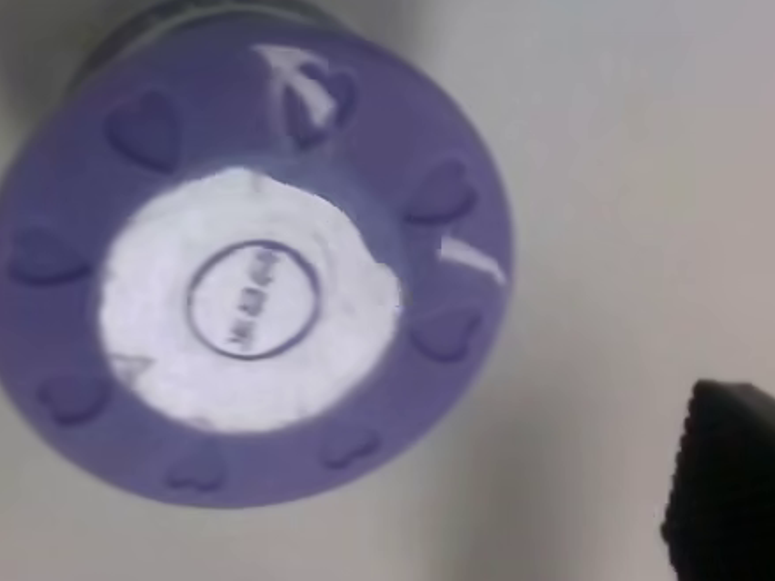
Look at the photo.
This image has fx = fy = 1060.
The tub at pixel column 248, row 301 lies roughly 3cm from the fingertips.
